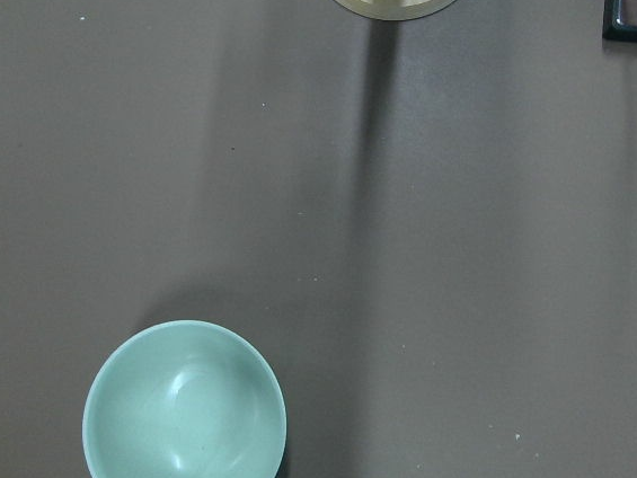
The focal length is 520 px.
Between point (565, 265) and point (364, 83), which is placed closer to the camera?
point (565, 265)

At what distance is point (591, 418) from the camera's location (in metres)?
0.363

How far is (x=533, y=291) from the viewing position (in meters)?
0.381

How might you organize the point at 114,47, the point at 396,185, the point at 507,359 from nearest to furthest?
the point at 507,359 < the point at 396,185 < the point at 114,47

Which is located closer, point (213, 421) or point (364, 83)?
point (213, 421)

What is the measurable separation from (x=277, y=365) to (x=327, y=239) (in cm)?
10.3

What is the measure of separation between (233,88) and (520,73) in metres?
0.231

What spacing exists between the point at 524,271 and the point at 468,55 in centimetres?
17.7

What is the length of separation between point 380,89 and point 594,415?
0.291m

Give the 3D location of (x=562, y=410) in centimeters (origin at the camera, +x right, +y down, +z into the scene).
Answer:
(17.3, 12.3, 36.7)

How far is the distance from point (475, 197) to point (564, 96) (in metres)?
0.107

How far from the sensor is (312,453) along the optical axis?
38.2 centimetres

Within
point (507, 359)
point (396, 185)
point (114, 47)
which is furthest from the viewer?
point (114, 47)

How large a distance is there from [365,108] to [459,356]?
0.205 meters

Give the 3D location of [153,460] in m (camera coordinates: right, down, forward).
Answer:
(-0.119, 0.160, 0.381)

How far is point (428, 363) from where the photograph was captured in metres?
0.382

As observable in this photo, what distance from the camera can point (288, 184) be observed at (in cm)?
41.5

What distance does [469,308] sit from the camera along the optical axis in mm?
385

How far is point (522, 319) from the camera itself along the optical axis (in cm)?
37.9

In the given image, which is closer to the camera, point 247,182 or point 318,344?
point 318,344

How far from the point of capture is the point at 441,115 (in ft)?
1.342

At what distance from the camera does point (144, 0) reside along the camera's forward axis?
45.5 cm

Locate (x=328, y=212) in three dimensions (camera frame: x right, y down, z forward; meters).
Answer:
(0.008, -0.021, 0.408)
